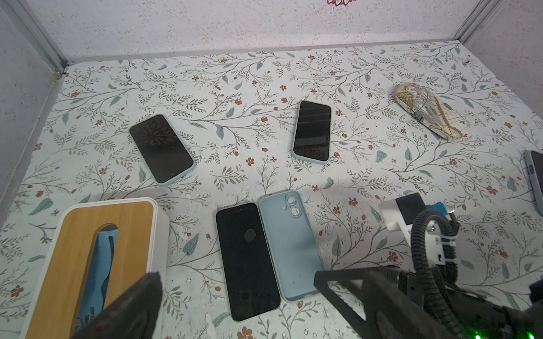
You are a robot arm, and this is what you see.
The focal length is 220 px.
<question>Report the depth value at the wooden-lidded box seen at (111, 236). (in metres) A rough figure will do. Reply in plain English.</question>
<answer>The camera sees the wooden-lidded box seen at (111, 236) at a depth of 0.27 m.</answer>
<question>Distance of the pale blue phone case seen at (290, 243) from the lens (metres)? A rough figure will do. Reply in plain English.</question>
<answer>The camera is separated from the pale blue phone case seen at (290, 243) by 0.34 m.</answer>
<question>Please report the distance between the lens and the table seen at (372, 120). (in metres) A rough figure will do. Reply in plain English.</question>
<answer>The depth at the table seen at (372, 120) is 0.48 m.</answer>
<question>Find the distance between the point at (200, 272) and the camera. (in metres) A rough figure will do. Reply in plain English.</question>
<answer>From the lens, the point at (200, 272) is about 0.31 m away.</answer>
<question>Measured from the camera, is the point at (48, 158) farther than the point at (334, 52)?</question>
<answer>No.</answer>
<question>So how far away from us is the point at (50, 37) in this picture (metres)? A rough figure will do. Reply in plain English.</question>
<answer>The depth at the point at (50, 37) is 0.48 m.</answer>
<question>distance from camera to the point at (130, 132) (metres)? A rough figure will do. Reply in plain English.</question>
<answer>Seen from the camera, the point at (130, 132) lies at a depth of 0.40 m.</answer>
